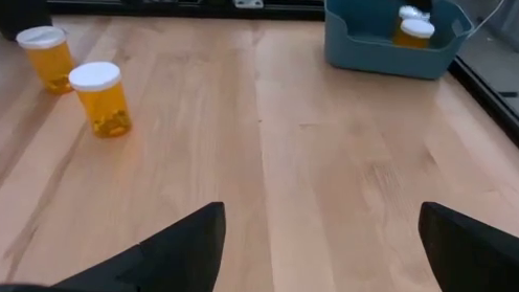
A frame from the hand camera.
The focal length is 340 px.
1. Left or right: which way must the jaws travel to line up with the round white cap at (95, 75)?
Left
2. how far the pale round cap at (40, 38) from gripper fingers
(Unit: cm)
41.0 cm
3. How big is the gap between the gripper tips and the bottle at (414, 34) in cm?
42.8 cm
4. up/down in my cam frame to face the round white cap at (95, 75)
Up
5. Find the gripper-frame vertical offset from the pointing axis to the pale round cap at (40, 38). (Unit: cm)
4.8 cm up
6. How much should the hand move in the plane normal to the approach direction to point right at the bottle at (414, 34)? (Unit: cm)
16.0 cm right, 5.0 cm up
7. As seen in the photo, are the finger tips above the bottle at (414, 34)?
No
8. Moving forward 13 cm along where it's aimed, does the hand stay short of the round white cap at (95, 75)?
Yes
